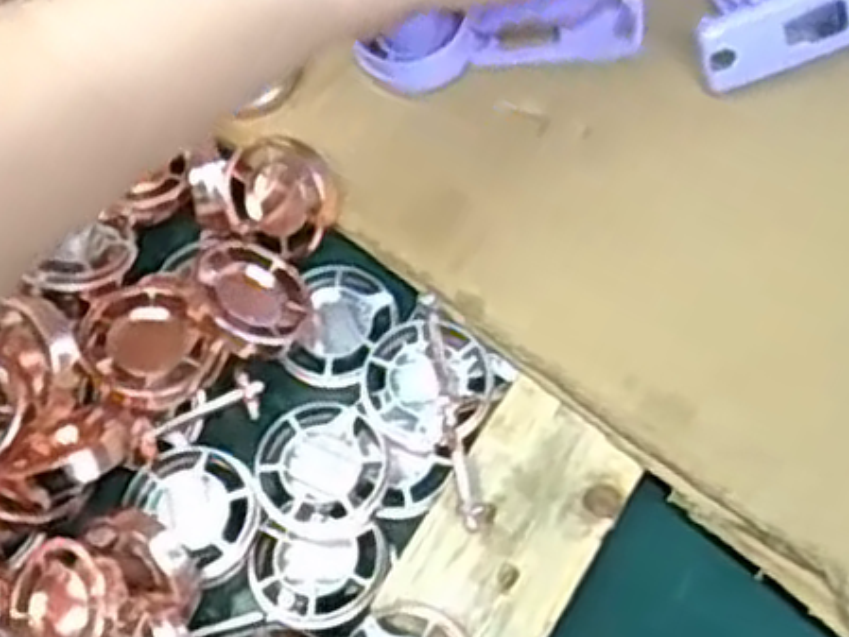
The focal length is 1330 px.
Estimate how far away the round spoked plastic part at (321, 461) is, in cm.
38.6
